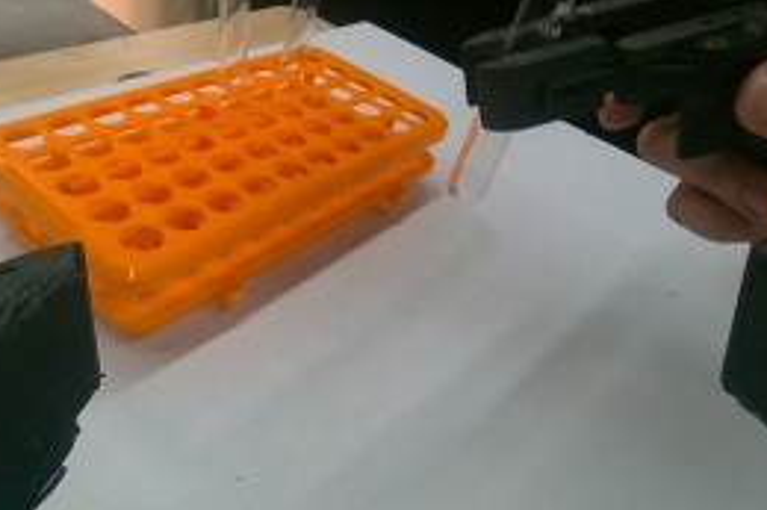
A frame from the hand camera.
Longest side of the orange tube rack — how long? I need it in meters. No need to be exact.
0.24

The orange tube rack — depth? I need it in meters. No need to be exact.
0.31

